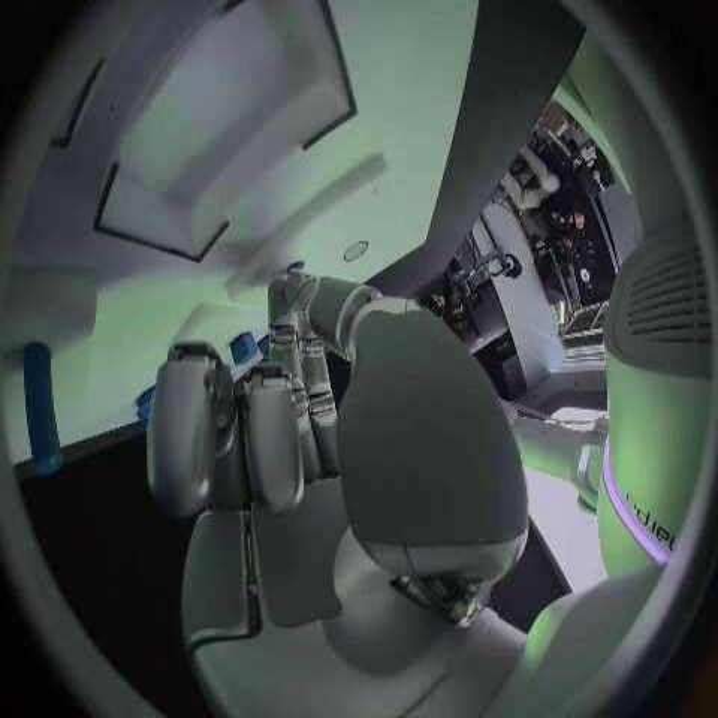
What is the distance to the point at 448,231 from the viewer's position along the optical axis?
0.788ft

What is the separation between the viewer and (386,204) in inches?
4.90

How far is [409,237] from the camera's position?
19.6 cm

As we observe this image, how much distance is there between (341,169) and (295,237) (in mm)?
38

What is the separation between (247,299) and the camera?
0.129 metres

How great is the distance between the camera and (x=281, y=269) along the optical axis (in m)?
0.122

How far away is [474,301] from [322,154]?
1500mm

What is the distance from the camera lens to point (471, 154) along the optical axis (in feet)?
0.356

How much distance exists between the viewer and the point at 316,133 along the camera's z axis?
0.045 metres

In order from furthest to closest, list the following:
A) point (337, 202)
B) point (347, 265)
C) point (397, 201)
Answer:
point (347, 265) > point (397, 201) > point (337, 202)

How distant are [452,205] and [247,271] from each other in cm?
20.1

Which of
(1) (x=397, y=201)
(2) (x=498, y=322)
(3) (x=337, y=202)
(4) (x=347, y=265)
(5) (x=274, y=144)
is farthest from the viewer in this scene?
(2) (x=498, y=322)

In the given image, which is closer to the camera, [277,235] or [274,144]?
[274,144]

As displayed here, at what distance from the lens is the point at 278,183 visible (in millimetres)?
68

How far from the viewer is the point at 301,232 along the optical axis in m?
0.100

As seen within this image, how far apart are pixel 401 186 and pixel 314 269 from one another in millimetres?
79

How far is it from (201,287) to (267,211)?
0.054 meters

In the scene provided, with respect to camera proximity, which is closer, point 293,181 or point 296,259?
point 293,181

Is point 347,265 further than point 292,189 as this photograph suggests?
Yes

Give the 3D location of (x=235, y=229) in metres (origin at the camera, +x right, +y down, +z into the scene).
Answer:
(-0.055, -0.048, 0.077)

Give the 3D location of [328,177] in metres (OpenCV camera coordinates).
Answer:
(-0.012, -0.069, 0.081)

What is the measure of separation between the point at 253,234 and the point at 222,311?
0.202 ft

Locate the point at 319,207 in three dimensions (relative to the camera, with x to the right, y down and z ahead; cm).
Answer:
(-1.8, -6.3, 9.3)
